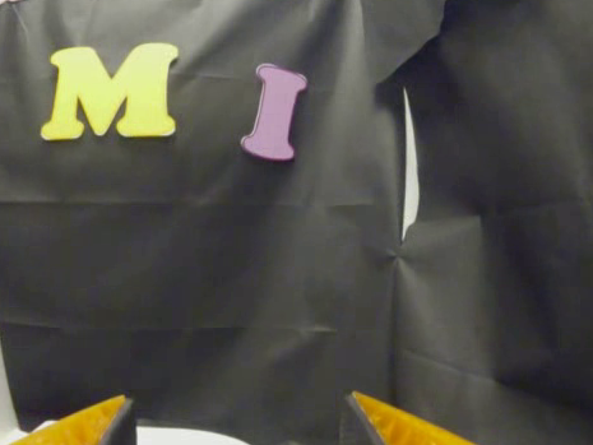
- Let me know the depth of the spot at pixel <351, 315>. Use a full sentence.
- From the viewpoint of this photo, the spot at pixel <351, 315> is 115.4 cm away.
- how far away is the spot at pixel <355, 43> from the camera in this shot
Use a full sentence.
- The image puts the spot at pixel <355, 43> at a depth of 120.2 cm.
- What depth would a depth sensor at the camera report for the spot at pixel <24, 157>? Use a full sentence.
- The z-distance from the camera to the spot at pixel <24, 157> is 98.1 cm.
